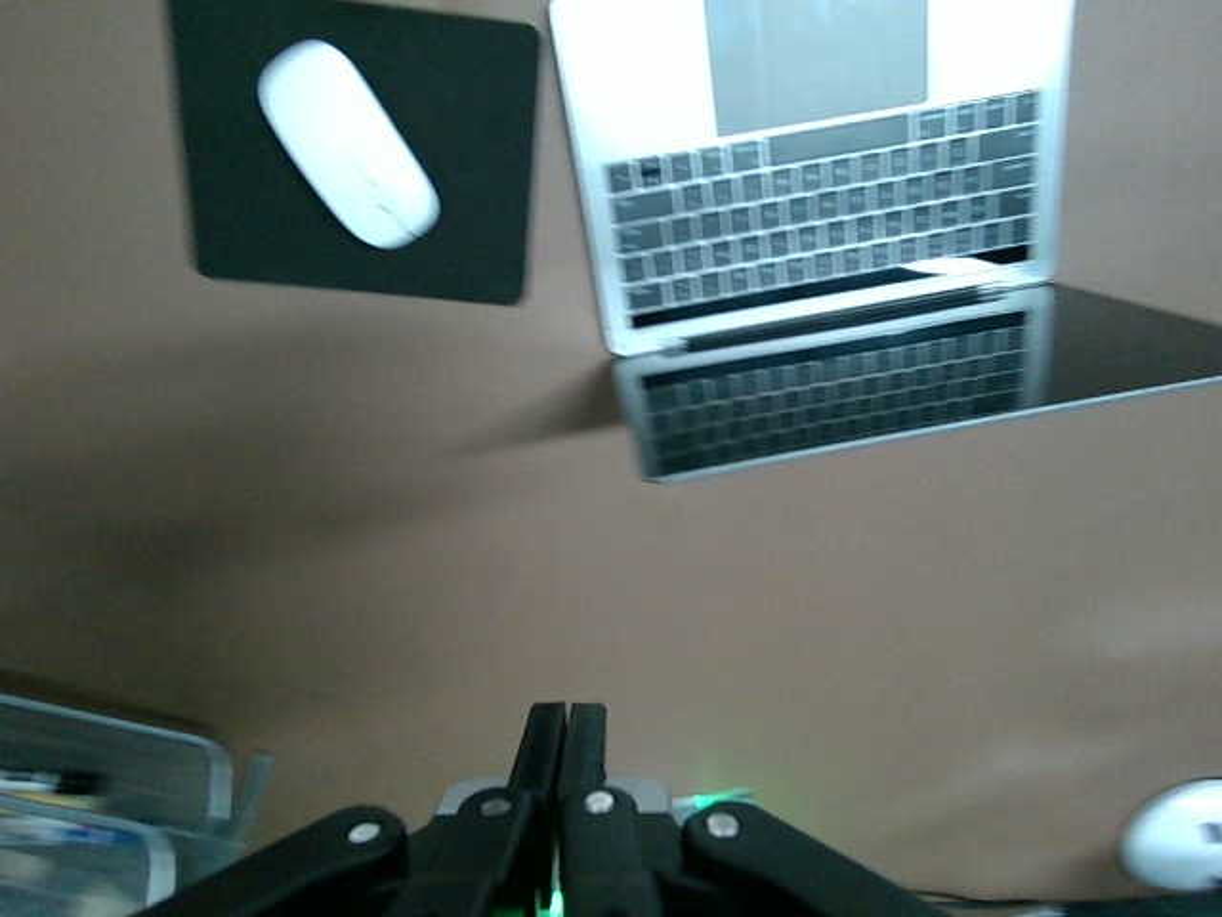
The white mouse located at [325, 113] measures fifty-eight millimetres across.
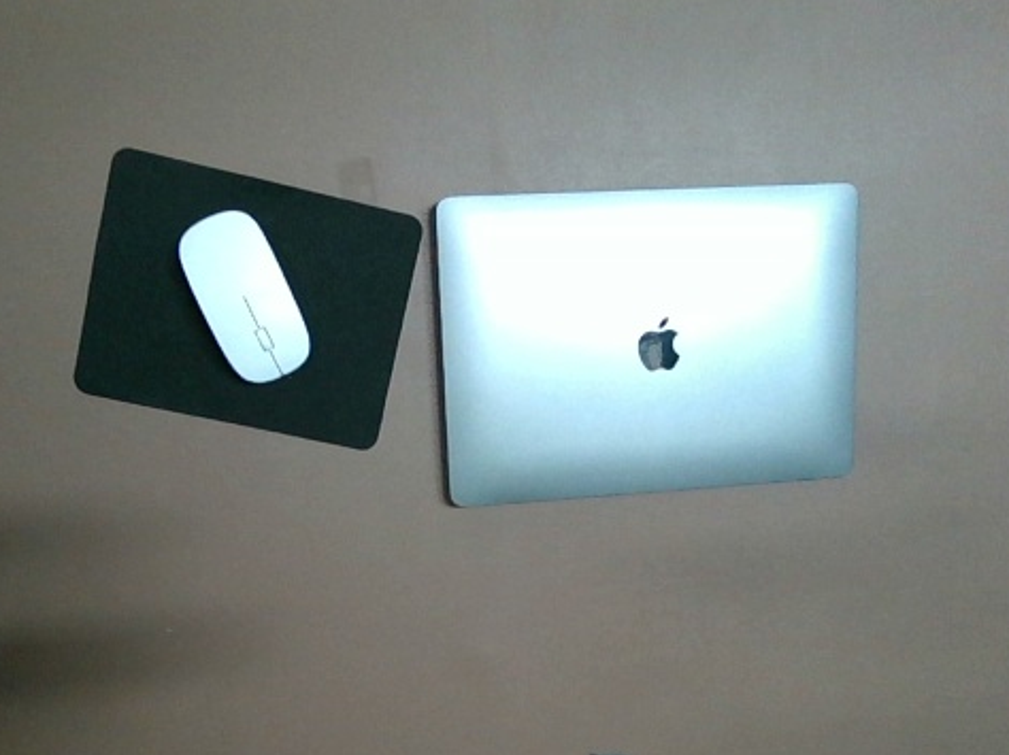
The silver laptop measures two hundred seven millimetres across.
